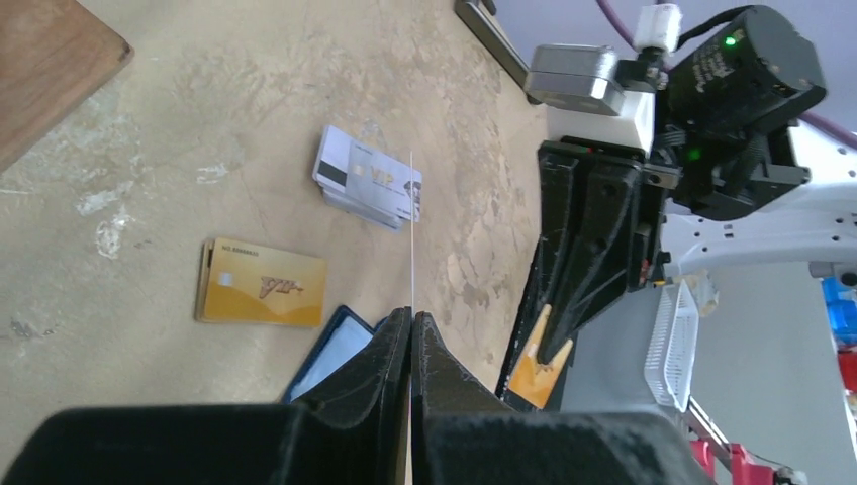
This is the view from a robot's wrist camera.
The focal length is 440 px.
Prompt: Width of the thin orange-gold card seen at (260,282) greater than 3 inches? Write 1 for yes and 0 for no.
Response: 0

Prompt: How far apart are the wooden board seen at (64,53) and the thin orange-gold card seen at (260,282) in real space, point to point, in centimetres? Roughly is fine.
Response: Approximately 17 centimetres.

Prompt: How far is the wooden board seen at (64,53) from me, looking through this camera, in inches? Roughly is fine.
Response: Somewhere near 10 inches.

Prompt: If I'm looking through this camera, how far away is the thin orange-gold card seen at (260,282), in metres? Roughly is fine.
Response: 0.31 metres, roughly.

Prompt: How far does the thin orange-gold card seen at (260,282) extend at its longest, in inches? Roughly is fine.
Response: My estimate is 3 inches.

